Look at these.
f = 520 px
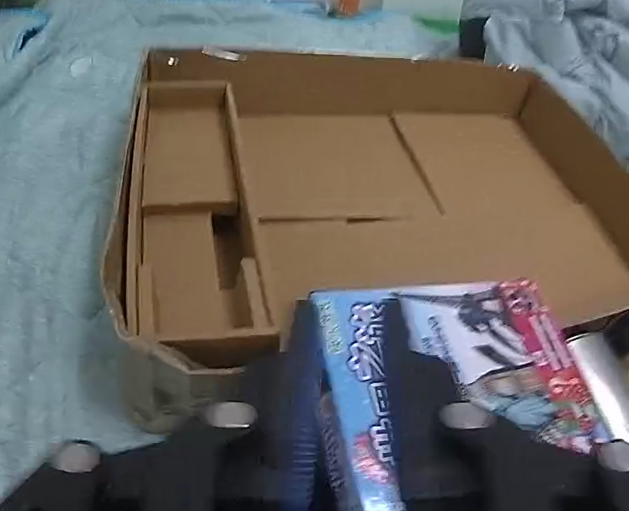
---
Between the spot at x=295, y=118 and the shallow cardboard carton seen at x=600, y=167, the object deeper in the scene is the spot at x=295, y=118.
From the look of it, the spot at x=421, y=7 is 98.2 cm from the camera.
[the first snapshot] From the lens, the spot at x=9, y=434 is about 27.0 cm away.
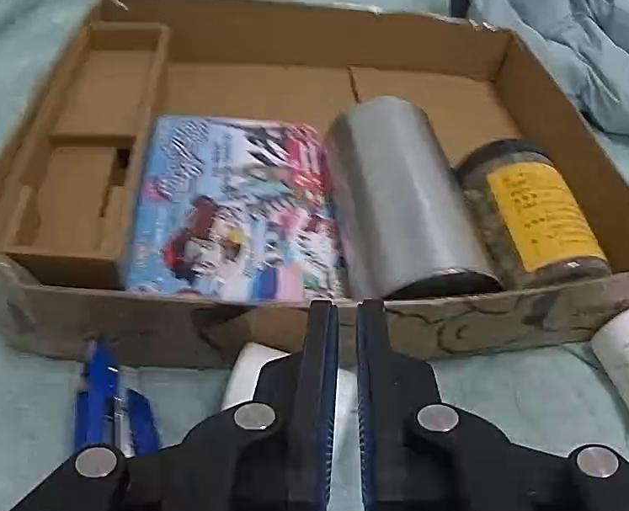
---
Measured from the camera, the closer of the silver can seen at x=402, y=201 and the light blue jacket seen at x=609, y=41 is the silver can.
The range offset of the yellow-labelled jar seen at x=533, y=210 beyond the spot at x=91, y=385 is 5.5 cm.
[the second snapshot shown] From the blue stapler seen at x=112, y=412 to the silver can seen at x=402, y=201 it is 20.3 cm.
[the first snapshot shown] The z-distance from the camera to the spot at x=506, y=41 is 60.7 cm.
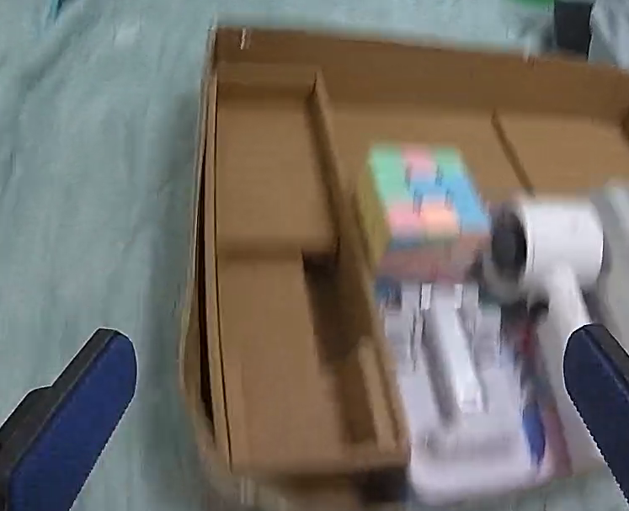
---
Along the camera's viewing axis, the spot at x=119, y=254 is 33.0 cm out.
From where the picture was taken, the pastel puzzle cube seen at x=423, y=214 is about 25.4 cm away.
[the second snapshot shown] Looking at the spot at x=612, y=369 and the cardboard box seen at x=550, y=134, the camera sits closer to the spot at x=612, y=369.
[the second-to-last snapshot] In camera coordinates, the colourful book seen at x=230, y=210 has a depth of 33.3 cm.
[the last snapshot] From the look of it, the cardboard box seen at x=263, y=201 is 31.2 cm from the camera.
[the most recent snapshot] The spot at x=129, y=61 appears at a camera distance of 47.8 cm.
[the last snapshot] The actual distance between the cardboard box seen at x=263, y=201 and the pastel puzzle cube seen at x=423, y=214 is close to 10.3 cm.
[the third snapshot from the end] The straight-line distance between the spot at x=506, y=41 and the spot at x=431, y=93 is 15.0 cm.
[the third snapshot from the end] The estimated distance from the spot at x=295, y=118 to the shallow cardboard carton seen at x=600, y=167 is 33.4 cm.
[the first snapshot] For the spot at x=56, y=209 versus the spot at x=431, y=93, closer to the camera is the spot at x=56, y=209.
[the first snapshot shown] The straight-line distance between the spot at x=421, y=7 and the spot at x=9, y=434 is 103.7 cm.
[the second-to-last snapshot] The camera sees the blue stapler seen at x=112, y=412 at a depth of 24.8 cm.
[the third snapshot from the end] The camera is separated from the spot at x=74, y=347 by 32.5 cm.
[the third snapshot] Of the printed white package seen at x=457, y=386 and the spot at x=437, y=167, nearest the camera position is the printed white package seen at x=457, y=386.
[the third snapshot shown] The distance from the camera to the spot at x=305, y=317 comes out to 27.9 cm.
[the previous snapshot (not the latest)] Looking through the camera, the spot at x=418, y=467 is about 7.6 cm away.
